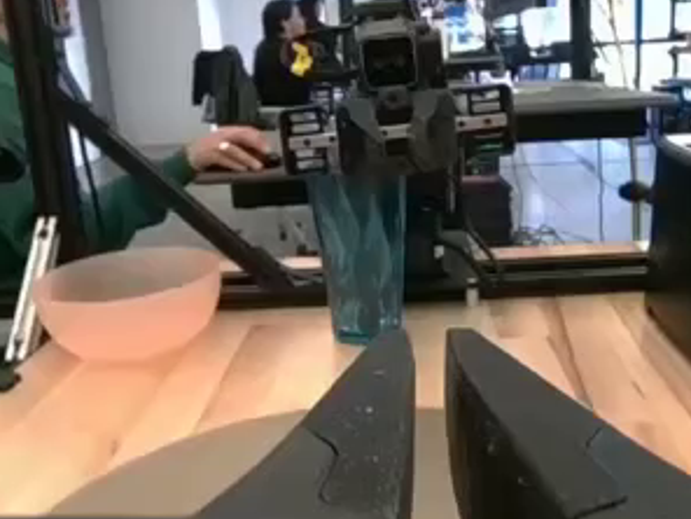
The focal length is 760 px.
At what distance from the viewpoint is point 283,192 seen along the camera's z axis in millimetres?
1233

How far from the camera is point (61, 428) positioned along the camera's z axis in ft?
1.84

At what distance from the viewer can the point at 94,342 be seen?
0.66 m

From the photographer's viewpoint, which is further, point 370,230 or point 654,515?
point 370,230

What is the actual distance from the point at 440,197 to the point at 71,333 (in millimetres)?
360

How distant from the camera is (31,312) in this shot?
2.388 feet

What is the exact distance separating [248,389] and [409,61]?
0.28 meters

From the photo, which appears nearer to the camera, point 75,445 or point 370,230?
point 75,445

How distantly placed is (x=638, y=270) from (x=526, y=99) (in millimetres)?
573

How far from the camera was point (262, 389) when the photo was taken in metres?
0.60

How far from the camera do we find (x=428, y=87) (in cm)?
58.8

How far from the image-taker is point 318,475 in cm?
6.5

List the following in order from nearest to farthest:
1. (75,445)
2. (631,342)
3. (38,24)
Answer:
(75,445) < (631,342) < (38,24)

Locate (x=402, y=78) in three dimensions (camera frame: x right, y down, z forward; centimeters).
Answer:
(4.5, -14.2, 58.5)

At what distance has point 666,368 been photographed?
0.58 m

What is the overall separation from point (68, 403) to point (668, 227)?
50.6cm

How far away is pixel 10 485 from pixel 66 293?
267 mm

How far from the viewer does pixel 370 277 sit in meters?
0.66

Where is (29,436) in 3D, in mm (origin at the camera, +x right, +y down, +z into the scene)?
(-227, 126, 554)

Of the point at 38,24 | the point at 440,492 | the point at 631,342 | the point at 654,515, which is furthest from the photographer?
the point at 38,24

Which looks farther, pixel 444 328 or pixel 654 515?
pixel 444 328

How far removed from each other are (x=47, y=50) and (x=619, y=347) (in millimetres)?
591

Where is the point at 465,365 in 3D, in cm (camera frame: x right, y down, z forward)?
(1.5, 1.3, 9.6)
